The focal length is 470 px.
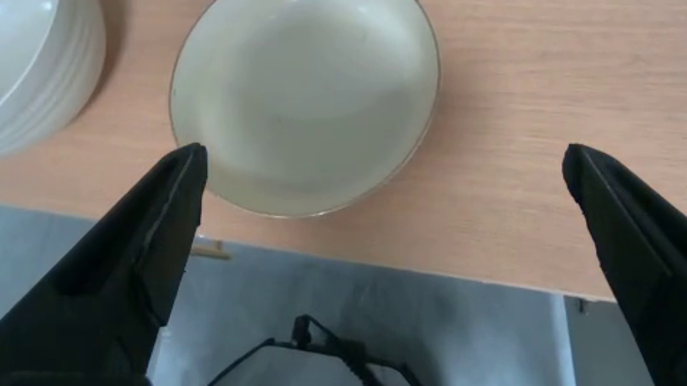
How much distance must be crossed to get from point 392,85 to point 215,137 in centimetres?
10.7

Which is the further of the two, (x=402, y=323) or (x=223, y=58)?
(x=402, y=323)

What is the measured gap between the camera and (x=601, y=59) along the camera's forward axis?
0.796 ft

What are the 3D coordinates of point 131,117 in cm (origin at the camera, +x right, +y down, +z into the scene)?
(-13.1, -4.7, 29.4)

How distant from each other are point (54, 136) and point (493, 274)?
0.277m

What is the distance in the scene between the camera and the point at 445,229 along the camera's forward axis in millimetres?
235

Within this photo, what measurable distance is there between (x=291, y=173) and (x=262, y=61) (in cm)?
7.7

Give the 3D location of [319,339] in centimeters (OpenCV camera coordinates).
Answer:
(-4.9, 30.4, 100.2)

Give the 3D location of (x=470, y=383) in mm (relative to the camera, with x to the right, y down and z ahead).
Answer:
(242, 362, 910)

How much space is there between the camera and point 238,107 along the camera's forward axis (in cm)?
28.0

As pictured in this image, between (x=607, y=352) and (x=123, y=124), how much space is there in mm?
595

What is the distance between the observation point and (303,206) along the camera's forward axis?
0.250 meters

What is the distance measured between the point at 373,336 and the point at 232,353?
31.4cm

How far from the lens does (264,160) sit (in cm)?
26.5

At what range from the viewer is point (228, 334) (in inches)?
41.35

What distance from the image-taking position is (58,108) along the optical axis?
0.260 metres

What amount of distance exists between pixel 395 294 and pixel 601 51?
77.8 centimetres

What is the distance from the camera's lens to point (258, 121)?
27.4 centimetres

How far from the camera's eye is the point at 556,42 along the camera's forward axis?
9.86 inches

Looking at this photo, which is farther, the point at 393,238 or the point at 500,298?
the point at 500,298

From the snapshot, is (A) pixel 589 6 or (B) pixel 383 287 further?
(B) pixel 383 287
